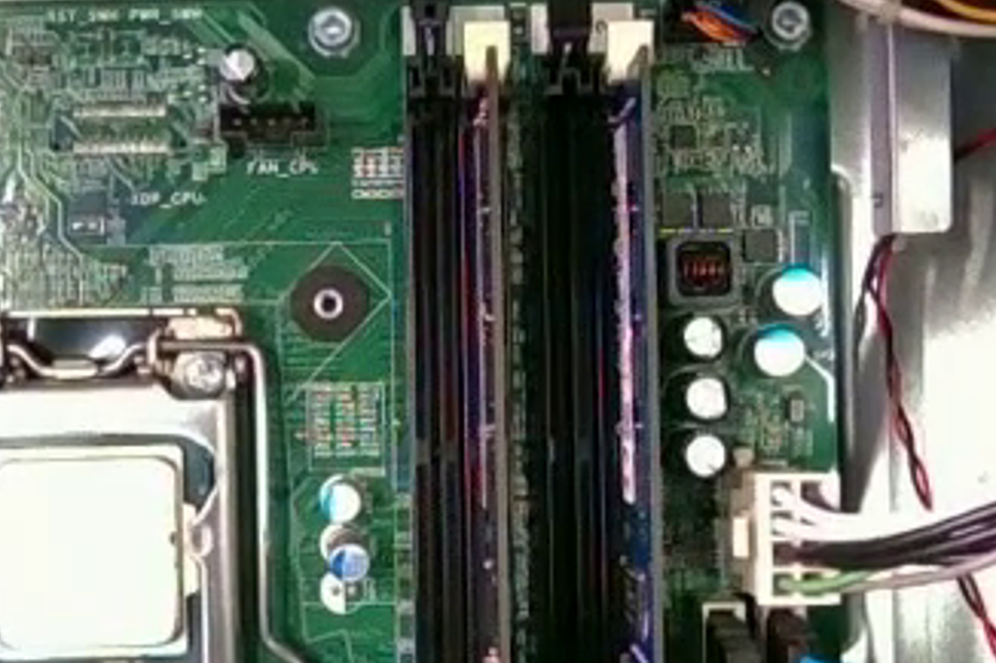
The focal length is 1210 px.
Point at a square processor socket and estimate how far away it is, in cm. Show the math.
Position in the image: (84, 578)
Opposite edges: (87, 447), (87, 661)
Span in pixels = 661 - 447 = 214 px
Real span ~ 3.3 cm
Depth = focal length * real span / span in pixels = 1210 * 3.3 / 214 = 18.7 cm
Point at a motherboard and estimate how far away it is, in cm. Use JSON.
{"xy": [62, 456], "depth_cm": 18.8}
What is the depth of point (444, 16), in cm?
18.7
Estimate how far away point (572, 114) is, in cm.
18.4
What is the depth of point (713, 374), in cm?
18.6
